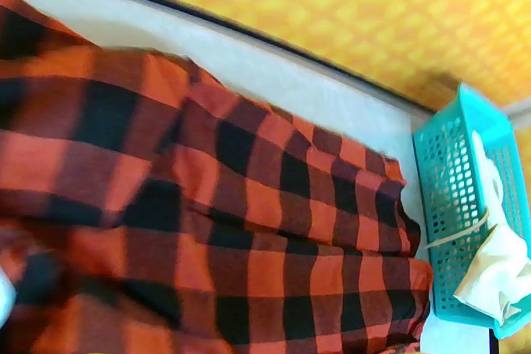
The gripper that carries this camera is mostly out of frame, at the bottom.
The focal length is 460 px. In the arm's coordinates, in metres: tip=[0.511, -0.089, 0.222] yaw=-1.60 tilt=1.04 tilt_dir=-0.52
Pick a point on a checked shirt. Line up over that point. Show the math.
Checked shirt: pixel (230, 203)
Spot straight below the gripper: (14, 320)
Gap right in the picture ≈ 0.173 m
Gap up in the picture ≈ 0.106 m
Picture right, in the arm's axes = (cos(yaw), sin(yaw)) = (cos(-1.60), sin(-1.60)) = (-0.029, -1.000)
Picture up, in the arm's axes = (-sin(yaw), cos(yaw)) = (1.000, -0.029)
Move = gap right × picture right + gap up × picture up = 0.173 × (-0.029, -1.000) + 0.106 × (1.000, -0.029) = (0.101, -0.176) m
Goal = tip + move = (0.511, -0.089) + (0.101, -0.176) = (0.612, -0.265) m
Length of the move = √(0.101² + (-0.176)²) = 0.203 m
Already lined up (within 0.02 m)? 0.203 ≥ 0.02, so no
